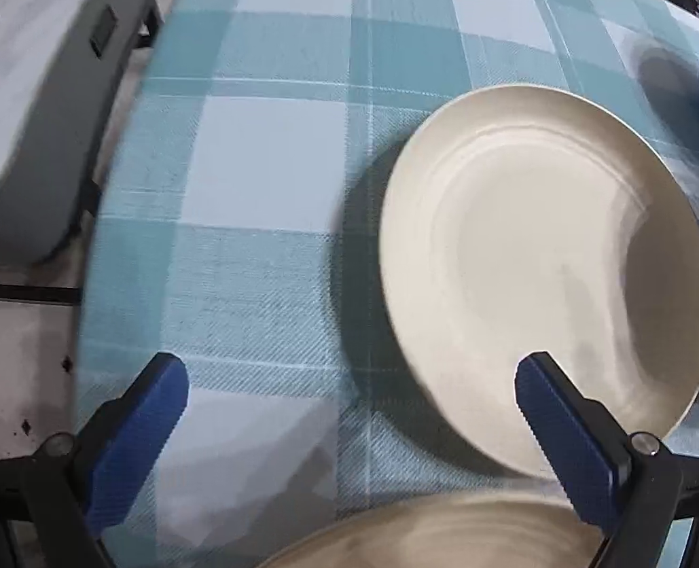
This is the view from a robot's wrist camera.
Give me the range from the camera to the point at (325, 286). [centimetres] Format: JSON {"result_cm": 17.8}
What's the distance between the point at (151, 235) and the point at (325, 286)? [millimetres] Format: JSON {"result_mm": 83}
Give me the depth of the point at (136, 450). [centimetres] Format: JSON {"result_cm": 8.0}
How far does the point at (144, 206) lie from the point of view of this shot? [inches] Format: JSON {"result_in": 7.0}
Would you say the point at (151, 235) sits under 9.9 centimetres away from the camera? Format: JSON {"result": false}
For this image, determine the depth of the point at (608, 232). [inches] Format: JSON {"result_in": 7.8}
